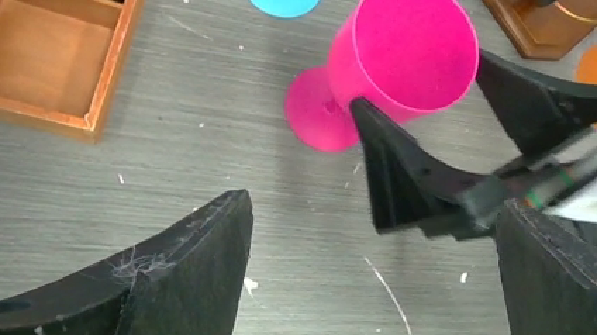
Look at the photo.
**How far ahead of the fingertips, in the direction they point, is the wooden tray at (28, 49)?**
Roughly 21.3 cm

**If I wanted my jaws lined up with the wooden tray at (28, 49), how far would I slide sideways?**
24.7 cm left

